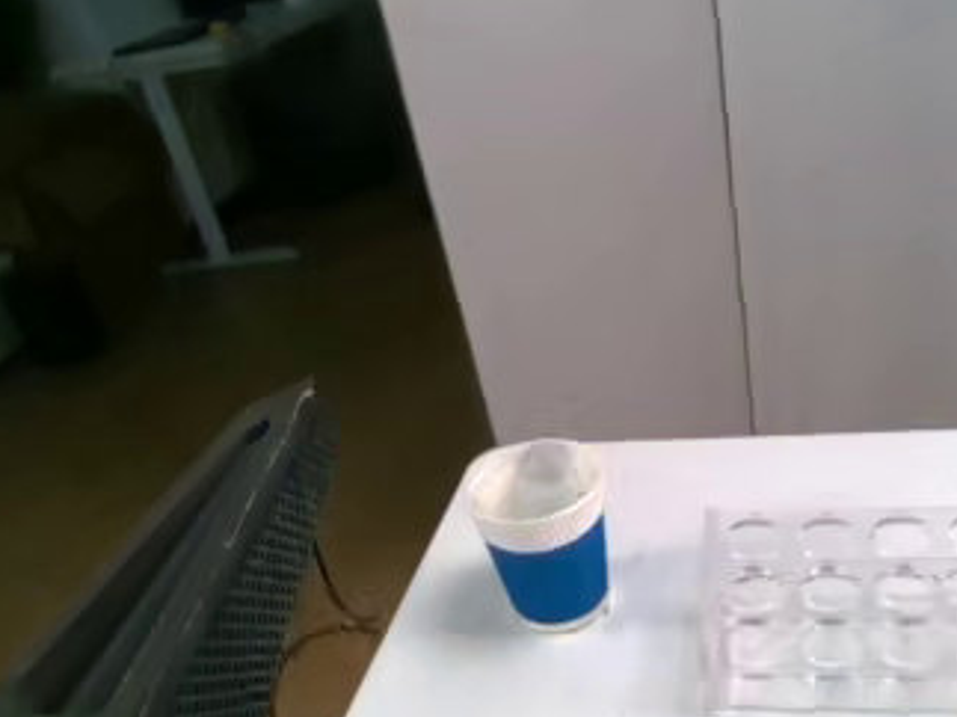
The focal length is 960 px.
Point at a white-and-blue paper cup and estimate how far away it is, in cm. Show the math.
Position in the image: (537, 484)
Endpoints: (533, 442), (544, 629)
Apparent size = sqrt((544 - 533)^2 + (629 - 442)^2) = 187 px
Physical size ≈ 10.7 cm
Distance from the camera = focal length * physical size / apparent size = 960 * 10.7 / 187 = 54.9 cm
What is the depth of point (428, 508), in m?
2.005
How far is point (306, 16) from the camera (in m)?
3.275
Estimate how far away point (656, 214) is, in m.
1.296
